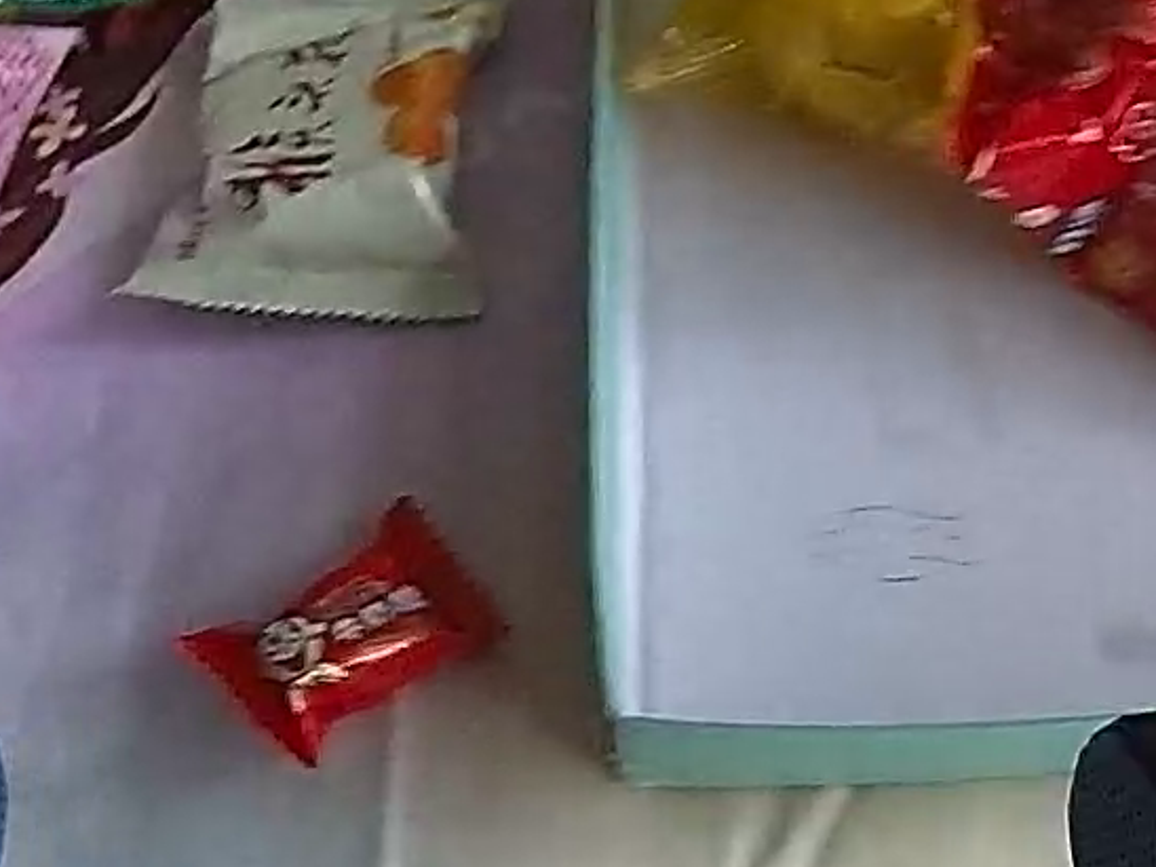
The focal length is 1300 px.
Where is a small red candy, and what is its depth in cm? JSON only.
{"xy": [338, 631], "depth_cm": 18.3}
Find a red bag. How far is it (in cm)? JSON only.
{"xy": [1138, 157], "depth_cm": 19.6}
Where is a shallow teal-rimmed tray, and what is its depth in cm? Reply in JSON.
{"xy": [612, 197], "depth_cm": 21.0}
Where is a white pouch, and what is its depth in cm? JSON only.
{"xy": [338, 157], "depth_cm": 23.3}
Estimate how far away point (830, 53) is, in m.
0.220
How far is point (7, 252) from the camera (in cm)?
25.2
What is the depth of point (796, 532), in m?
0.201
